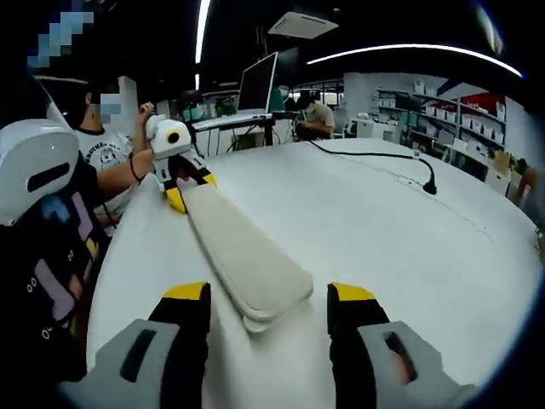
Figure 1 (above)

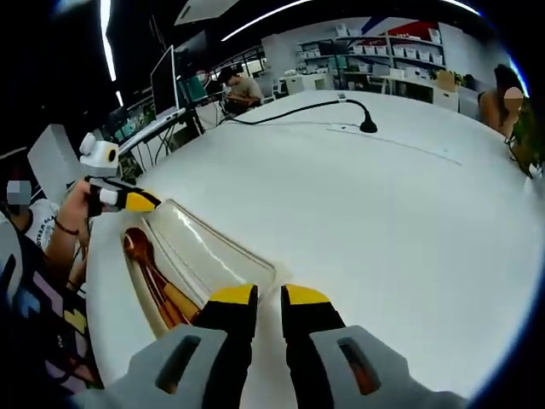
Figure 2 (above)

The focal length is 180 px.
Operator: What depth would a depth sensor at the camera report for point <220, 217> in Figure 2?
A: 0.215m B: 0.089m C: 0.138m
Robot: A: 0.215m
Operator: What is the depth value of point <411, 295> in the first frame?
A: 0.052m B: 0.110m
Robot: B: 0.110m
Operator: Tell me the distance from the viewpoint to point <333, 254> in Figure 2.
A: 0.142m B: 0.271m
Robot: A: 0.142m
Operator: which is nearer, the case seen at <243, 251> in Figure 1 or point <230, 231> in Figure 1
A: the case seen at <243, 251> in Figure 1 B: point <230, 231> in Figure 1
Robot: A: the case seen at <243, 251> in Figure 1
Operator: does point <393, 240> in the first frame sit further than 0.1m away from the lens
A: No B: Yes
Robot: B: Yes
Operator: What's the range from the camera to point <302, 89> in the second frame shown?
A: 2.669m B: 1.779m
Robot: A: 2.669m
